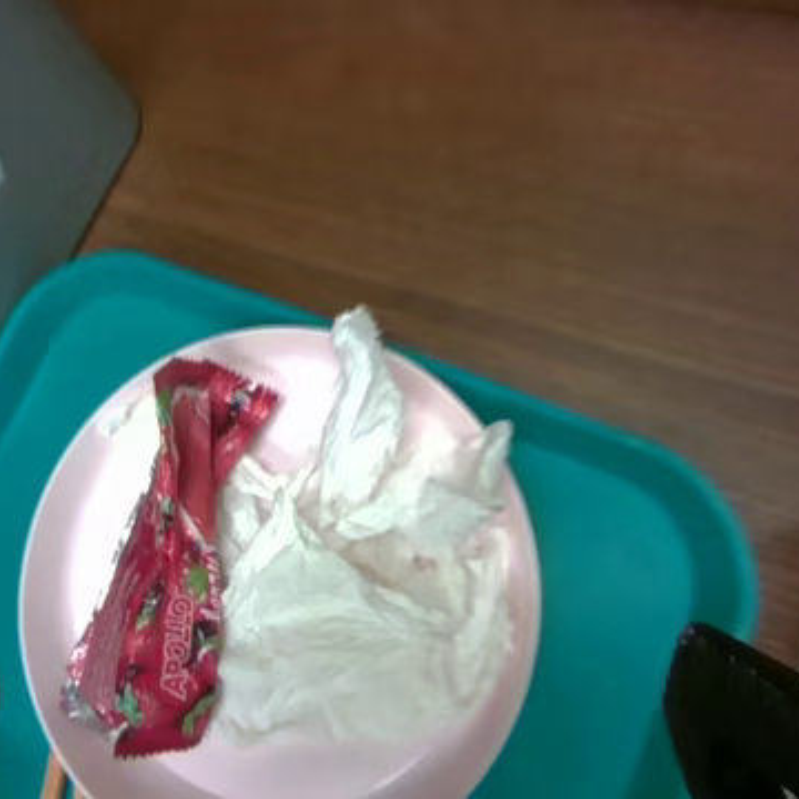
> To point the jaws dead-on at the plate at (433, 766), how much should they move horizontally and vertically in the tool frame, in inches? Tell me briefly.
It's 1.4 in to the right and 5.5 in down.
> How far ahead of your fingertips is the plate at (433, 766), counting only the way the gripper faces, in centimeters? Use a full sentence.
The approach depth from the fingertips to the plate at (433, 766) is about 9.5 cm.
